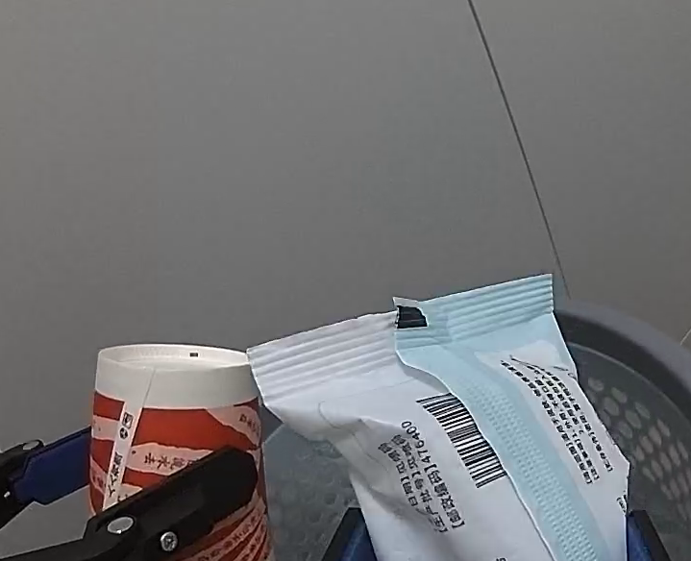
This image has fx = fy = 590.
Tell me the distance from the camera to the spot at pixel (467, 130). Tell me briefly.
Maybe 0.435m.

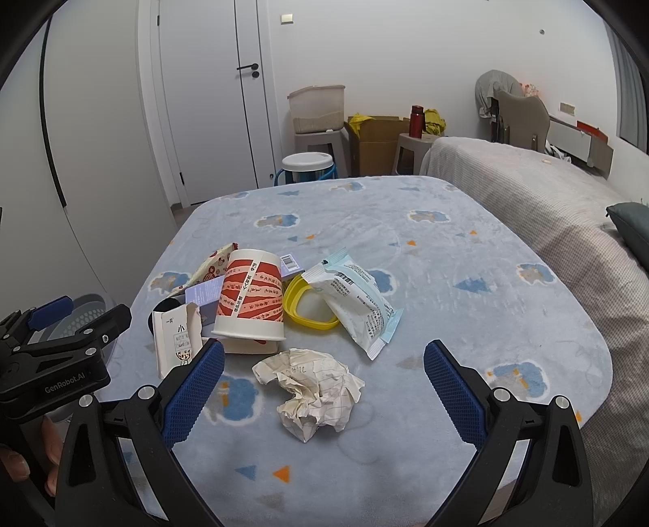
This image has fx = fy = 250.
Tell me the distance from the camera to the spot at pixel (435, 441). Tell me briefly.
Maybe 0.155m.

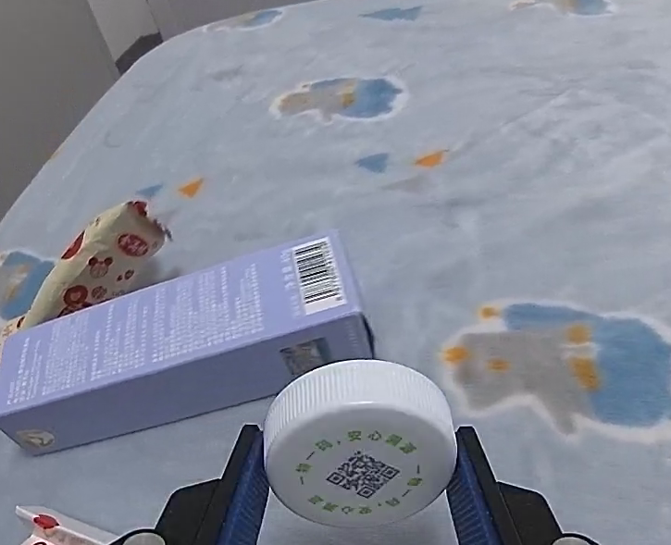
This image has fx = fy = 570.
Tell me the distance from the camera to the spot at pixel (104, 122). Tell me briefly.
Maybe 0.423m.

